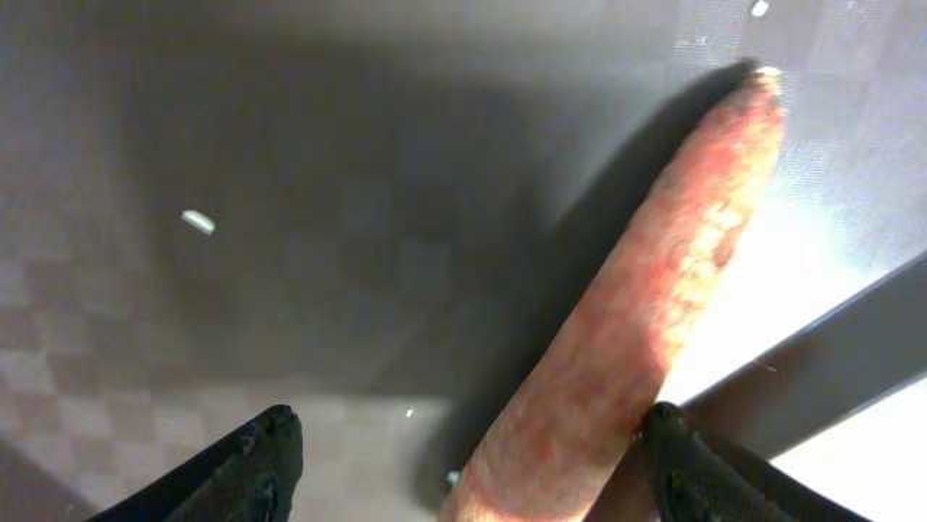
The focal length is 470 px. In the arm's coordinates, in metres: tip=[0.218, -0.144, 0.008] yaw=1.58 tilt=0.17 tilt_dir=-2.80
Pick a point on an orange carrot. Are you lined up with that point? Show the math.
Orange carrot: at (555, 442)
Going straight down, the gripper lands at: (468, 381)
Gap right in the picture ≈ 0.019 m
Gap up in the picture ≈ -0.001 m
Picture right, in the arm's axes = (cos(yaw), sin(yaw)) = (cos(1.58), sin(1.58)) = (-0.009, 1.000)
Picture up, in the arm's axes = (-sin(yaw), cos(yaw)) = (-1.000, -0.009)
Move = gap right · picture right + gap up · picture up = 0.019 · (-0.009, 1.000) + (-0.001) · (-1.000, -0.009) = (0.001, 0.019) m
New position = tip + move = (0.218, -0.144) + (0.001, 0.019) = (0.219, -0.125) m
Distance to move = √(0.001² + 0.019²) = 0.019 m
Lined up (within 0.02 m)? 0.019 < 0.02, so yes
